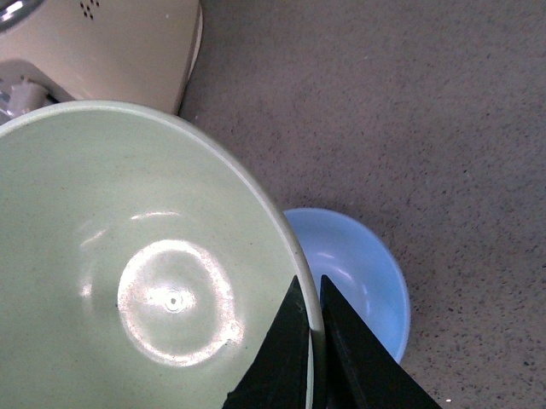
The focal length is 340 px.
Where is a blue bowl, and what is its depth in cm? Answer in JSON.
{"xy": [336, 239], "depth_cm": 24.6}
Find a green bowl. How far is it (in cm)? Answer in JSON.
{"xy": [150, 260], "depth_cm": 14.3}
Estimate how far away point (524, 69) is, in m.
0.29
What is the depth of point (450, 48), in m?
0.32
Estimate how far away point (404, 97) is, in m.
0.31
